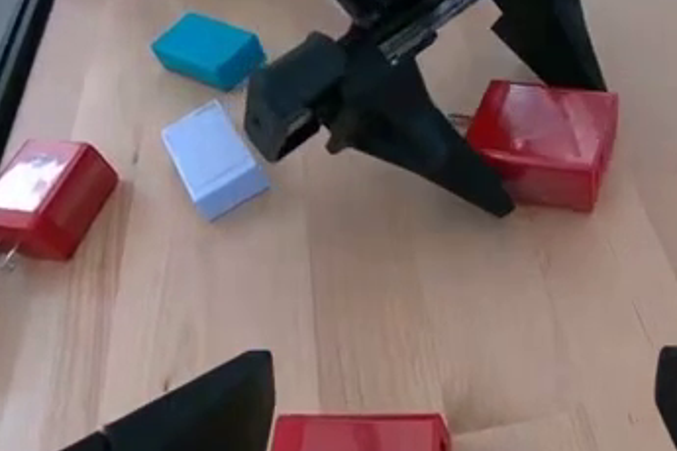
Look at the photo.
To slide the small lavender-white block at pixel (x=222, y=173) to the nearest side edge of the photo, which way should it move, right or left? Answer: left
Which vertical line of a 3x3 composition grid lies closer to the small lavender-white block at pixel (x=222, y=173): left or right? Answer: left
